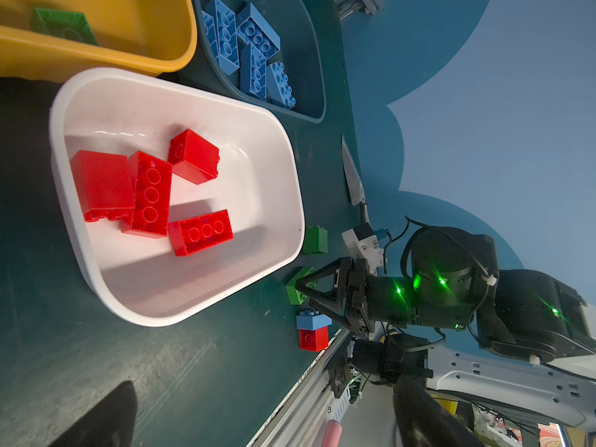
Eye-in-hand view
Which way is the green lego near 64,24, left or right of the gripper jaws?
=> left
Which way is the white tub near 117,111, left or right of the gripper jaws?
=> left
Which way is the small green brick near 316,234, left or right of the gripper jaws?
=> right
Would a 20 centimetres advance of the TCP along its approach vector fall short of the small green brick near 316,234? Write 1 for yes and 0 for no.
=> 1
What distance along the pointing axis separates the jaws from the white tub in centimetres? A rough figure will do. Say it as you would aloud.
=> fifteen centimetres
